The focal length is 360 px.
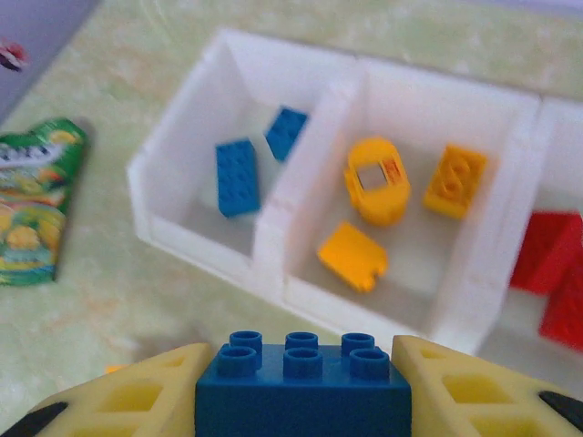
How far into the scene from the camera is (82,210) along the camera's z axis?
1.145ft

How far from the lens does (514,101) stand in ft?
0.717

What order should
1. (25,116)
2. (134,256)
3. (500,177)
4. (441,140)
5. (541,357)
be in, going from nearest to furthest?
1. (500,177)
2. (541,357)
3. (441,140)
4. (134,256)
5. (25,116)

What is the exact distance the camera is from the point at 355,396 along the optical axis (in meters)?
0.071

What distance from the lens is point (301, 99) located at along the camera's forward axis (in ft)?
1.032

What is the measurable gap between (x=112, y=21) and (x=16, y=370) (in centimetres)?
40.9

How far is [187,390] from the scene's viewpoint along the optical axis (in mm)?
71

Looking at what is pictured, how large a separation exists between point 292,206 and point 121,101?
0.285 m

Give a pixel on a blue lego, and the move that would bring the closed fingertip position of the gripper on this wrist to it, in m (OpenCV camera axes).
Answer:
[302, 387], offset (0.000, -0.003, -0.023)

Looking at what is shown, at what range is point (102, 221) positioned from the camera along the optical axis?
340mm

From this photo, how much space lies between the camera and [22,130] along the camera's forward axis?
0.406 meters

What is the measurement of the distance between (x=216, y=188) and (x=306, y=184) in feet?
0.422

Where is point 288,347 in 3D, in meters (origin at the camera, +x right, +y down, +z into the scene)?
(-0.002, 0.034, 0.093)

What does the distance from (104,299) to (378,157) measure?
26.2 cm

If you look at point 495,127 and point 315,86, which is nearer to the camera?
point 495,127

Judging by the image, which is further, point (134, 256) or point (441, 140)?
point (134, 256)

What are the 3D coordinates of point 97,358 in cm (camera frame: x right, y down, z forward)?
(-16.4, 11.6, 29.2)

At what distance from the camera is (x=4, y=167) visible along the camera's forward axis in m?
0.355
